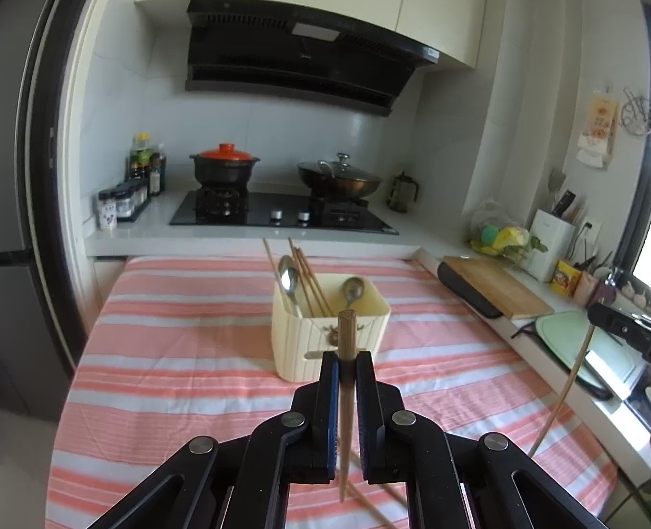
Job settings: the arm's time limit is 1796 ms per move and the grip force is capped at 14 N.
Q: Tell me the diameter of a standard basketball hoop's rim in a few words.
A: 18 inches (about 46 cm)
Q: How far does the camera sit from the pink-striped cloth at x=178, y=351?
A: around 42.9 cm
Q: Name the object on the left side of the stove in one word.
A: Pot
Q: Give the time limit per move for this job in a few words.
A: 1796 ms per move
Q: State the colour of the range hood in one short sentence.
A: The range hood is black.
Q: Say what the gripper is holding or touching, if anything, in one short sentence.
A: The gripper is holding a wooden chopstick.
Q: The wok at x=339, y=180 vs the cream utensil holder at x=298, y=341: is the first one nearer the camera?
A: no
